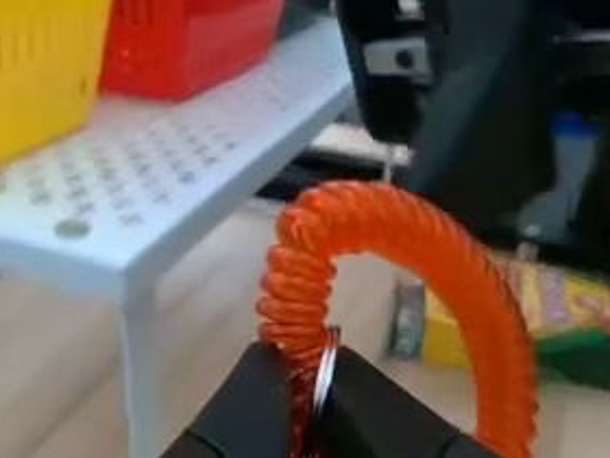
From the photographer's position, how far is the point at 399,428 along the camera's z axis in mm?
77

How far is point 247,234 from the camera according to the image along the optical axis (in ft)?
1.572

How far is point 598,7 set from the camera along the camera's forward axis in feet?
0.569

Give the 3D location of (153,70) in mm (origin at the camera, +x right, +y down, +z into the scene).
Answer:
(-60, -62, 278)

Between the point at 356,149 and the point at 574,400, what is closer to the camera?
the point at 574,400

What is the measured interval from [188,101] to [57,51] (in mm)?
72

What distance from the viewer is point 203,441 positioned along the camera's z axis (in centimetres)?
7.2

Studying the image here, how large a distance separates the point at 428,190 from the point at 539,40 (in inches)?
2.33

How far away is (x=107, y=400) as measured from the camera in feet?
1.064

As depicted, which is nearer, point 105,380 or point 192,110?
point 192,110

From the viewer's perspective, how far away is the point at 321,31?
412 millimetres

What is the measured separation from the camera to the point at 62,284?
0.180 metres

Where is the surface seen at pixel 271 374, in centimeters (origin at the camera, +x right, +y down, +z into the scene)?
(-0.5, 1.9, 9.3)

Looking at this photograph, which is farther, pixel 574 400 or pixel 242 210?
pixel 242 210

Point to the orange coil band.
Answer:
(410, 306)

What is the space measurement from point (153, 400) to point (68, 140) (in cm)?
9.9

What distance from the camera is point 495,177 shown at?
0.503ft

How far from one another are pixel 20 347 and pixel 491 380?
304 millimetres
